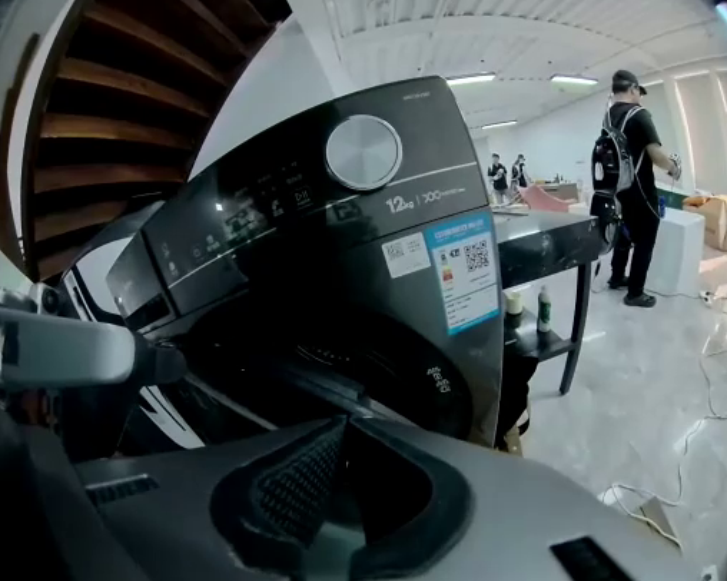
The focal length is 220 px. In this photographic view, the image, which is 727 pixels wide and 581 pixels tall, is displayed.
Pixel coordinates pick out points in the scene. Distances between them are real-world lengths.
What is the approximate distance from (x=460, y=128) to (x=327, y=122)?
11.9cm

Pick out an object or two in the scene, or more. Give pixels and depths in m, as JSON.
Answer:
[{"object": "control knob", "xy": [362, 152], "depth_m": 0.161}]

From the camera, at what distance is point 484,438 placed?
31.0 centimetres

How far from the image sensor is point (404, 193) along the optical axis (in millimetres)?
184

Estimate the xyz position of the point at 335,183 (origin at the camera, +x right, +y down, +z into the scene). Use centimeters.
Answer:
(-2.3, -9.4, 18.1)

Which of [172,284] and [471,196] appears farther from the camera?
[172,284]

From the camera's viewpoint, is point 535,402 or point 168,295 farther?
point 535,402

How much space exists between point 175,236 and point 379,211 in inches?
9.15

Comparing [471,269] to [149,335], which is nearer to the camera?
[471,269]

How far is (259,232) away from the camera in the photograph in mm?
194

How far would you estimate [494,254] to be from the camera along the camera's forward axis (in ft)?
0.67

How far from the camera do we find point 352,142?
15.9cm

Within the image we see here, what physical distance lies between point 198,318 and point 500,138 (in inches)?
220.77

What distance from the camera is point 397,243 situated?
196 mm

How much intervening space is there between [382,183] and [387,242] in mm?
51

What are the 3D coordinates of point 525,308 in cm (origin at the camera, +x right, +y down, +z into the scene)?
(89.5, 8.1, 104.7)

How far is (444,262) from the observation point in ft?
0.66

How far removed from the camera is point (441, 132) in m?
0.17
